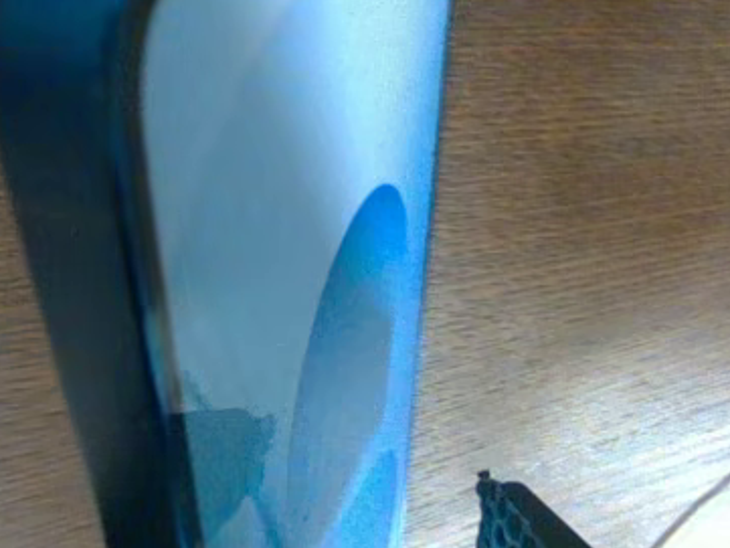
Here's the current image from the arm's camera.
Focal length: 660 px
For this image, determine the depth of the point at column 664, row 132. In inches, please.
Roughly 5.1 in from the viewpoint.
Depth of the point at column 322, row 403 from the viewer in inches?
Close to 4.3 in.
In the actual world, the point at column 126, row 148 is how far from the point at column 664, row 132 in inches?
roughly 4.1 in
